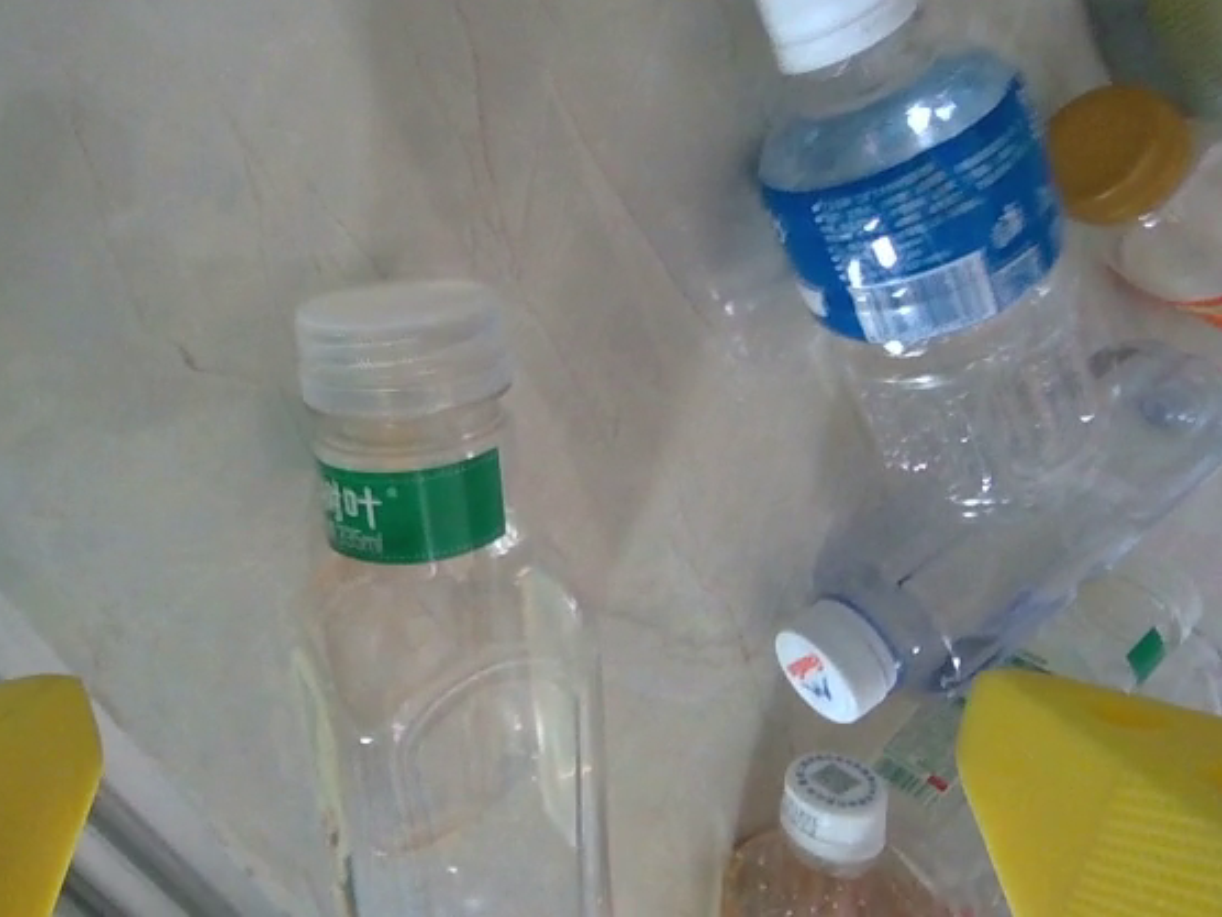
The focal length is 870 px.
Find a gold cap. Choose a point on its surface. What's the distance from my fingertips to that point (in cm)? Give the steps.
Where the fingertips would meet: at (526, 718), depth ≈ 9.3 cm
Gold cap: at (1119, 141), depth ≈ 25.5 cm
Forward = object depth - fingertip depth = 25.5 - 9.3 = 16.2 cm
Right of the fingertips ≈ 17.9 cm
Down from the fingertips ≈ -11.0 cm
Distance = √(forward² + right² + down²) = √(16.2² + 17.9² + (-11.0)²) = 26.5 cm
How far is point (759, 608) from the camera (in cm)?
27.5
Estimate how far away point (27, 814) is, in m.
0.081
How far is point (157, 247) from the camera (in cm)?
17.0
